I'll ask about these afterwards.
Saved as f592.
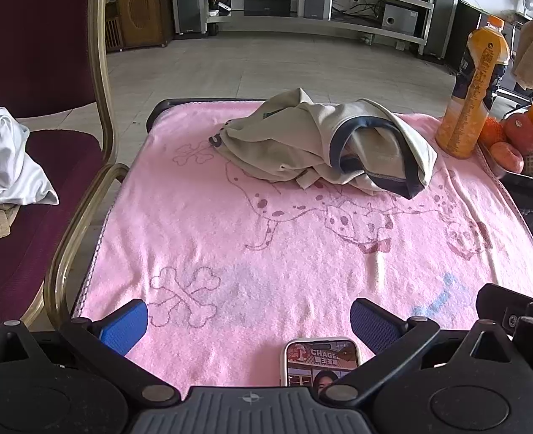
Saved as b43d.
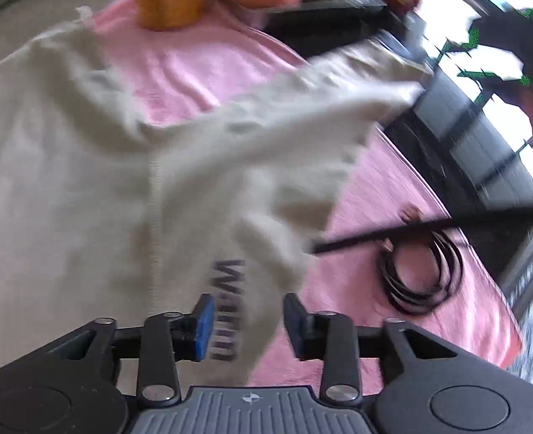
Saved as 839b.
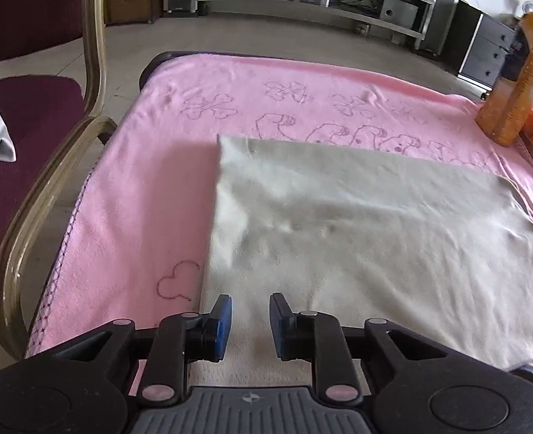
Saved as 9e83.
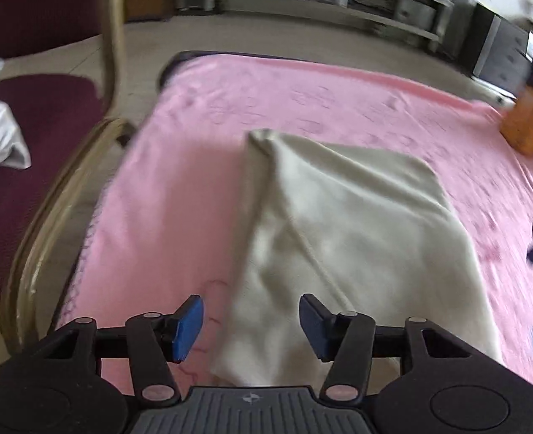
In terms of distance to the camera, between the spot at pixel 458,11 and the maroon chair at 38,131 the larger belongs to the spot at pixel 458,11.
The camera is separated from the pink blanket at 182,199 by 25.3 cm.
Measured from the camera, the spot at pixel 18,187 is 18.8 cm away.
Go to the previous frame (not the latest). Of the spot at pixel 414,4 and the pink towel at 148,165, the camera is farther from the spot at pixel 414,4.
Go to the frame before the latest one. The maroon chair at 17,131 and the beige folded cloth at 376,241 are 34.0 cm apart.
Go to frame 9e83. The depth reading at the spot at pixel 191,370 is 16.8 cm.
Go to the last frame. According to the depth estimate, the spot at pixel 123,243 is 22.0 cm from the camera.
